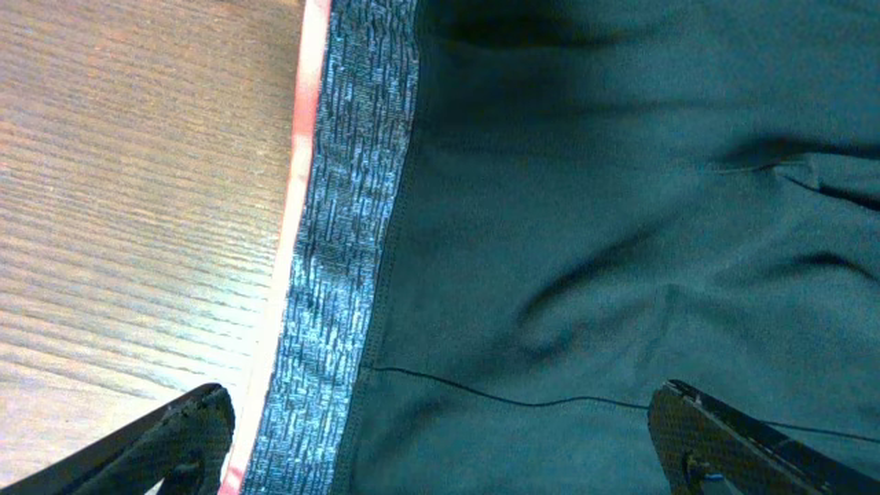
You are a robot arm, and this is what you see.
* **measured fingertip distance to the black fabric near (x=634, y=233):** 6.3 in
* **measured fingertip distance to the red strip near (x=312, y=40):** 6.3 in
